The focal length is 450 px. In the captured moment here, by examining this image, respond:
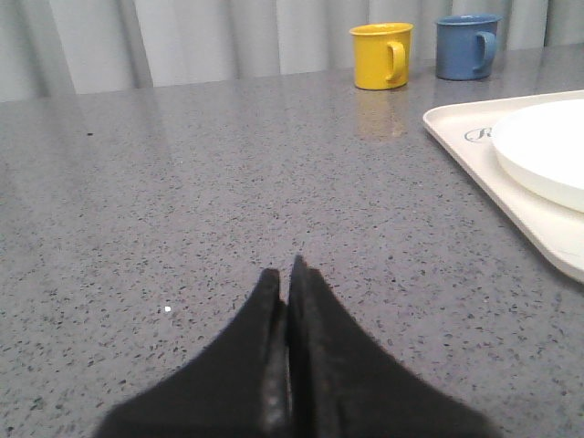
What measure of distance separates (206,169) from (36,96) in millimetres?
478

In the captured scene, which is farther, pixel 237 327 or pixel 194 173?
pixel 194 173

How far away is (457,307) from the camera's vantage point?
0.206 m

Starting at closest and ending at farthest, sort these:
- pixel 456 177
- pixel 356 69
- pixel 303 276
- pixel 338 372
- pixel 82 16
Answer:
pixel 338 372, pixel 303 276, pixel 456 177, pixel 356 69, pixel 82 16

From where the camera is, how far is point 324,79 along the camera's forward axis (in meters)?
0.640

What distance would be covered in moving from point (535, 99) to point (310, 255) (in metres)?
0.309

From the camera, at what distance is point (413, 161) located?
358 mm

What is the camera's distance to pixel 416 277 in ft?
0.746

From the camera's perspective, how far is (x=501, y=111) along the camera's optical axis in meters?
0.429

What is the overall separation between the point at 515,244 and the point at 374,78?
0.352 metres

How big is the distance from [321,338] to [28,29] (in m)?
0.768

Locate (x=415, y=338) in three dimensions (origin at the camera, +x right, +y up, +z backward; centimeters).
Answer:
(5.3, -6.0, -19.3)

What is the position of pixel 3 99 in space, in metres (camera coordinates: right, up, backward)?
(-0.447, 0.153, -0.696)

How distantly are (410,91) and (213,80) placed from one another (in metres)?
0.309

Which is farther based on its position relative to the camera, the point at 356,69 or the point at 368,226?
the point at 356,69

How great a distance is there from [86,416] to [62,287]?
97 mm

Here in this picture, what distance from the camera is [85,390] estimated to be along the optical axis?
18.5 cm

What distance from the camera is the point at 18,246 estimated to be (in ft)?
0.972

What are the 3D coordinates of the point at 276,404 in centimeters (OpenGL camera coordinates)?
(-0.2, -3.2, -7.0)

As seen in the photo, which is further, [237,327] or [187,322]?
[187,322]

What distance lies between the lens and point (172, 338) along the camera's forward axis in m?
0.206

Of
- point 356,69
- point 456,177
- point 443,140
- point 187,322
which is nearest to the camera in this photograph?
point 187,322

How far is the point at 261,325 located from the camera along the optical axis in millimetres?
88
